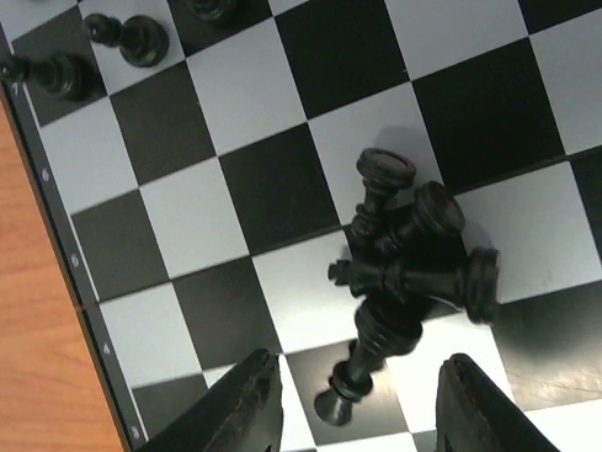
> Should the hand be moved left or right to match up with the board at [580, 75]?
I'm going with right.
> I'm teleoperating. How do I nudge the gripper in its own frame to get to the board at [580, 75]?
You'd move 5.3 cm right, 4.7 cm up and 5.1 cm forward.
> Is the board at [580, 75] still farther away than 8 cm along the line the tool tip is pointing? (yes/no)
No.
